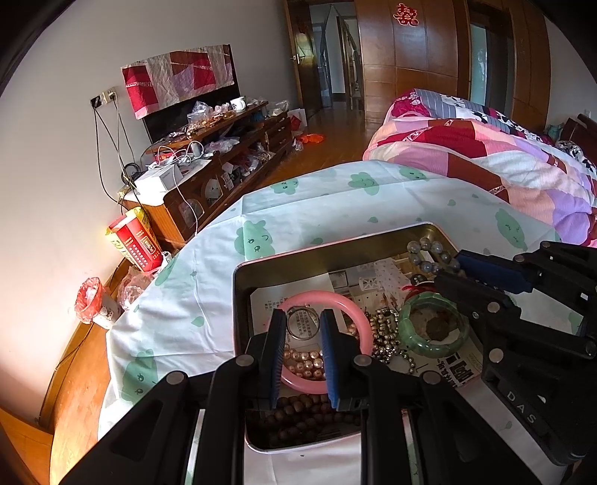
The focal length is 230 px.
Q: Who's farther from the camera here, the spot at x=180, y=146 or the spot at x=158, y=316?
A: My answer is the spot at x=180, y=146.
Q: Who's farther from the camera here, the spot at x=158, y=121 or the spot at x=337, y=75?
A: My answer is the spot at x=337, y=75.
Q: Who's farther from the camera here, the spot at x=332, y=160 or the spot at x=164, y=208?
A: My answer is the spot at x=332, y=160.
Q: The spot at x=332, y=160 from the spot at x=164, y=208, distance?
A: My estimate is 133.8cm.
